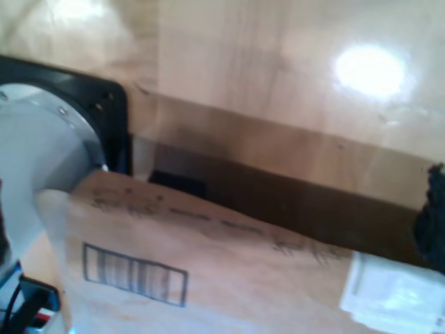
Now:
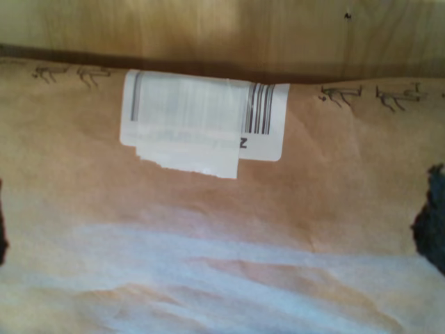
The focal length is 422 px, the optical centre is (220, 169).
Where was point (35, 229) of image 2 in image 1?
out of view
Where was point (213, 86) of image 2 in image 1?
[424, 280]
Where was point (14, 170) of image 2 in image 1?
[239, 306]
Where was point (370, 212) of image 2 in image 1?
out of view
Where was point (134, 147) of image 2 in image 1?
[350, 312]
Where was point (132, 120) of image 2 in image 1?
[353, 294]
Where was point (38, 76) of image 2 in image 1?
[278, 249]
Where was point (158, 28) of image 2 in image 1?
[329, 166]
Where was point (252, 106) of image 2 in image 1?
out of view
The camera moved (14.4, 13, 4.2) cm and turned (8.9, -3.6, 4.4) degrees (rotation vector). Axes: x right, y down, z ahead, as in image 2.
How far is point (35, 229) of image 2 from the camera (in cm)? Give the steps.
In image 1: out of view, so can't triangulate
Depth by eye ≈ 24.7 cm
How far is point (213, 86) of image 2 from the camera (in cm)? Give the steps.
In image 1: (424, 280)
Lens distortion: small
With the camera's turn undone = (424, 280) rotated by (-8.9, 3.6, -4.4) degrees = (481, 340)
Disparity in x = 481 − 213 = 268 px
Pixels from centre = 481 − 220 = 261 px
Depth = (focal length × move right − pixels from centre × move ahead) ÷ disparity = (422 × 14.4 − 261 × 4.2) ÷ 268 = (6076.8 − 1096.2) ÷ 268 = 4980.6 ÷ 268 = 18.6 cm
